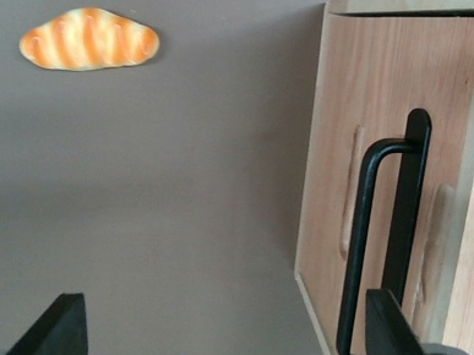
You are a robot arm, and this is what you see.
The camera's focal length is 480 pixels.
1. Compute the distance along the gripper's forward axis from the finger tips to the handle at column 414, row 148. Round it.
0.13 metres
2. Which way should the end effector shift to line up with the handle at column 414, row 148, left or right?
Right
